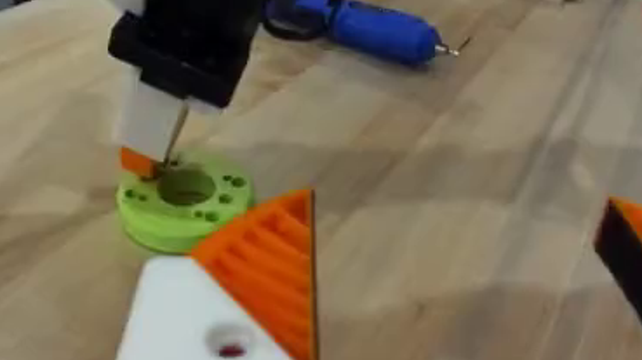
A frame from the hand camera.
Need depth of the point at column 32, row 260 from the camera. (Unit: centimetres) 38.4
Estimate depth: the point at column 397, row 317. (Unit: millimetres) 371
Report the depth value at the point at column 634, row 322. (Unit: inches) 15.1
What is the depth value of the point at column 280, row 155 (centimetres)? 49.3
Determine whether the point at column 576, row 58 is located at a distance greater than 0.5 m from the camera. yes
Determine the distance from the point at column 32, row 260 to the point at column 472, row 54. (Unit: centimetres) 47.2
